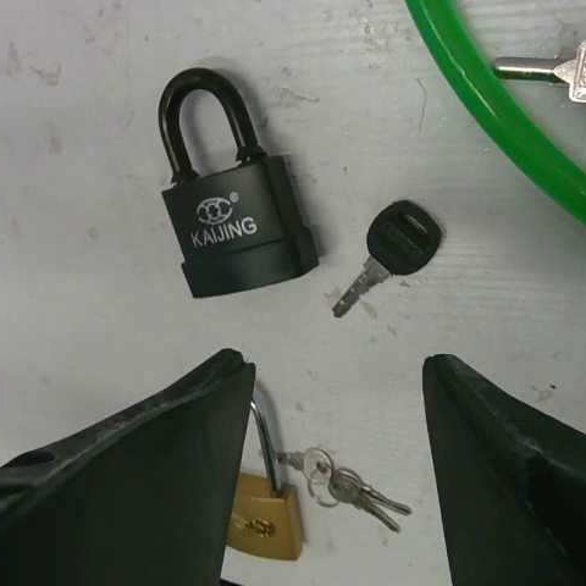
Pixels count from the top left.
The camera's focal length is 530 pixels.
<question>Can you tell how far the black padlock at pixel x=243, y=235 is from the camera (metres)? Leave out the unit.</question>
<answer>0.207</answer>
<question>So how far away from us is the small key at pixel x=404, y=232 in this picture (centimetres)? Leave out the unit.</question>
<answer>20.4</answer>
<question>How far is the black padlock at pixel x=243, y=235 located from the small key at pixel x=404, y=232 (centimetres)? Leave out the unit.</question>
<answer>6.2</answer>
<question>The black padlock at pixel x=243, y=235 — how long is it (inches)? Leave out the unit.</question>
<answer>3.4</answer>
